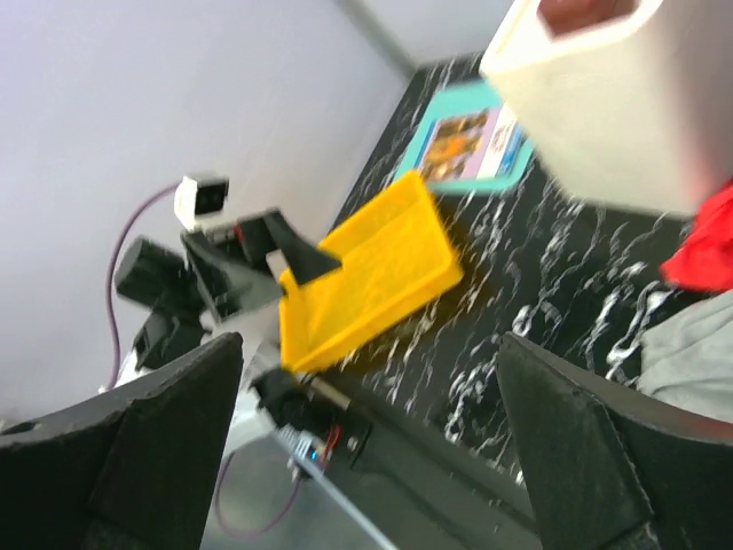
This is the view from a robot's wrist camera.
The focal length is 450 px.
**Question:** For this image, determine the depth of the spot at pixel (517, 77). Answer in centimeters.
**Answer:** Roughly 46.0 cm

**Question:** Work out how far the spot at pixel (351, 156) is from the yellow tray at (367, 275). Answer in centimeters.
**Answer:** Roughly 33.5 cm

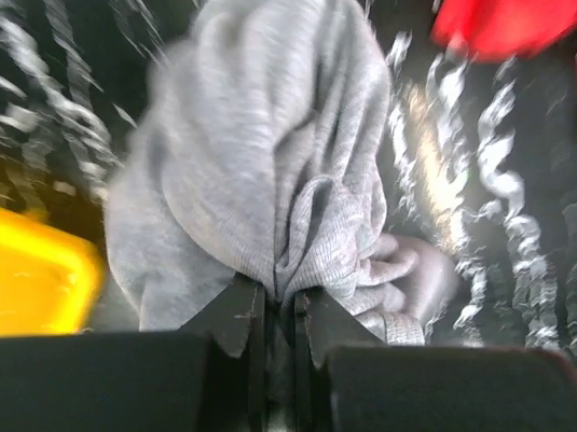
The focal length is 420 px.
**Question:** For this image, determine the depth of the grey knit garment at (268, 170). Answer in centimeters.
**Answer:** Roughly 10.4 cm

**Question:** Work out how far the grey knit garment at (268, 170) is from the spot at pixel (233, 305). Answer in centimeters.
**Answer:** Roughly 3.4 cm

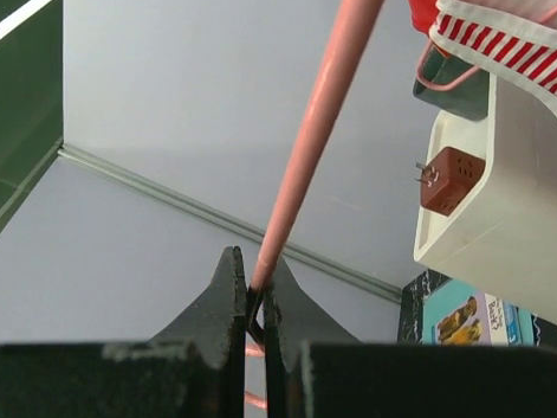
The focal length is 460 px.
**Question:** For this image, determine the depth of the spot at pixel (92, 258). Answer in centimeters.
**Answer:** Roughly 102.0 cm

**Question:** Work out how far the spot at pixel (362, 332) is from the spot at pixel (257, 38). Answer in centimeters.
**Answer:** Roughly 73.0 cm

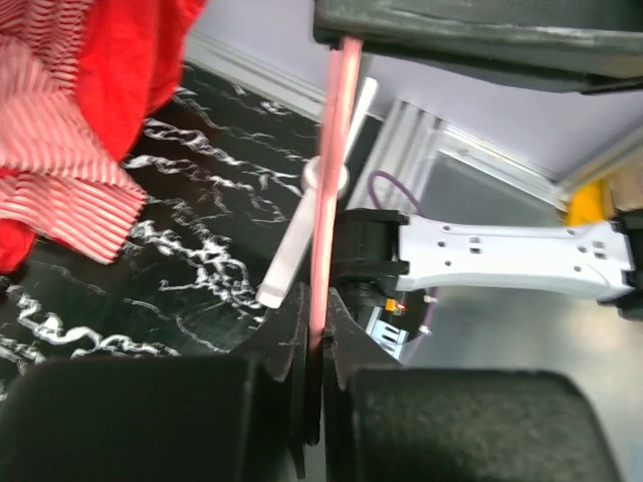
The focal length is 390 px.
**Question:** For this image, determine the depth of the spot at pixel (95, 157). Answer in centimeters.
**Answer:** Roughly 41.5 cm

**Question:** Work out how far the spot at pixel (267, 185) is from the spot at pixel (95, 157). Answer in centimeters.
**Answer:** Roughly 20.0 cm

